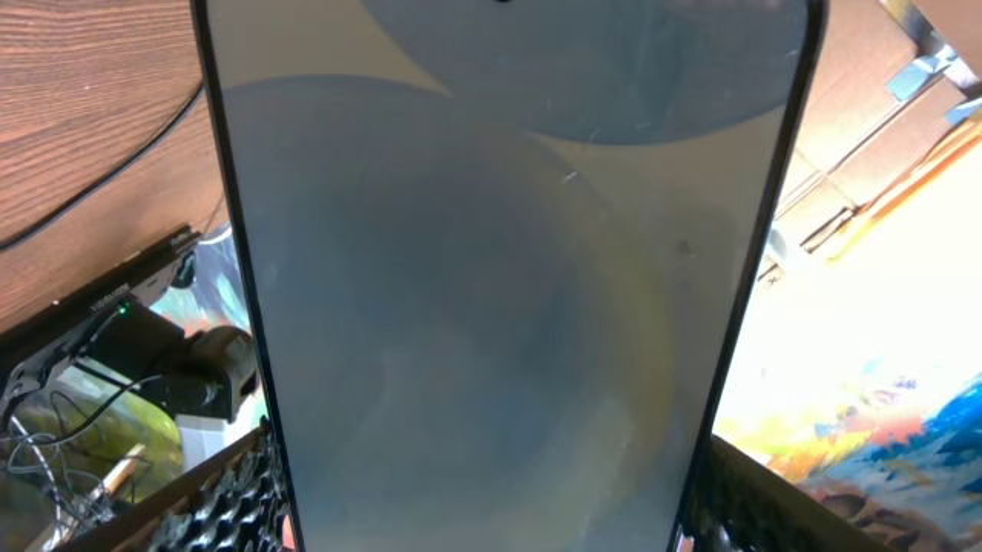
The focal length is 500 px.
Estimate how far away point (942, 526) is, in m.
1.146
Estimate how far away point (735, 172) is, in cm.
6.7
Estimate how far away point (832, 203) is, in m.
0.836
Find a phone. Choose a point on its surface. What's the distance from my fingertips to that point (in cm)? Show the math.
Where the fingertips would meet: pixel (487, 453), depth: about 9.5 cm
Phone: pixel (507, 160), depth: about 6.8 cm
Forward = object depth - fingertip depth = 6.8 - 9.5 = -2.7 cm
Right of the fingertips: about 0.3 cm
Down from the fingertips: about -5.0 cm
Distance = sqrt(forward^2 + right^2 + down^2) = sqrt((-2.7)^2 + 0.3^2 + (-5.0)^2) = 5.7 cm
